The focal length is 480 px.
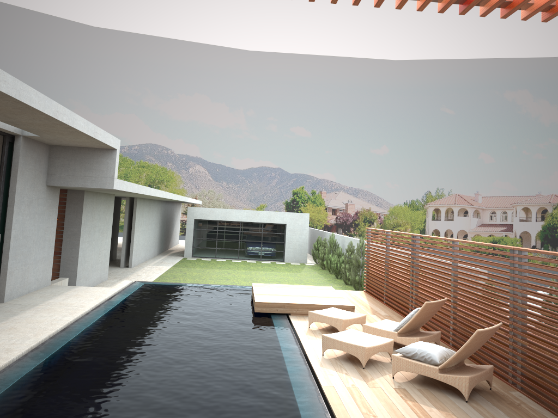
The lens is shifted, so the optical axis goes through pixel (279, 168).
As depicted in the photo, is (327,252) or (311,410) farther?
(327,252)

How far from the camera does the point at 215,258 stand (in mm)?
26613

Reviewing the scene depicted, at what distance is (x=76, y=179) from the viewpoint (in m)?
11.0

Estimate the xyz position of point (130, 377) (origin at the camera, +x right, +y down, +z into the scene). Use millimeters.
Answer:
(-1736, 2450, 5628)

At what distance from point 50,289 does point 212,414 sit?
7.69 meters

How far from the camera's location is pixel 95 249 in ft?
49.1

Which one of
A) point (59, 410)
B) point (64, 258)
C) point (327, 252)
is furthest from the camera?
point (327, 252)

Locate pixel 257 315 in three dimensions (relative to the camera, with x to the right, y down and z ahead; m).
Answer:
(-0.42, 2.87, 9.38)

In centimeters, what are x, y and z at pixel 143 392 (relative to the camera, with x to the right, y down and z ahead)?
(-147, 243, 523)

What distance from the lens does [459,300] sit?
7617mm

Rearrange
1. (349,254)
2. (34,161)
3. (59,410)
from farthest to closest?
(349,254) > (34,161) > (59,410)

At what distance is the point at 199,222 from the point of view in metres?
26.7

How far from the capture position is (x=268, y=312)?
31.2 ft

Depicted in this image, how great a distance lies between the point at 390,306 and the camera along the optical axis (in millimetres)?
10993

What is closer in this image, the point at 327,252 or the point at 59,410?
the point at 59,410

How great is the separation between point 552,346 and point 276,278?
587 inches

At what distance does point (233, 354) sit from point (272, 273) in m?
14.6

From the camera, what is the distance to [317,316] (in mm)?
8474

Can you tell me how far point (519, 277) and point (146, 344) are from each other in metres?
5.17

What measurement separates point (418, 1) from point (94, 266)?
14.7m

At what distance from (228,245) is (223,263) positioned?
8.07 feet

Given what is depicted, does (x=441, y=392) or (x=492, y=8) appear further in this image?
(x=441, y=392)

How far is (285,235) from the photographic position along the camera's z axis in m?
27.0
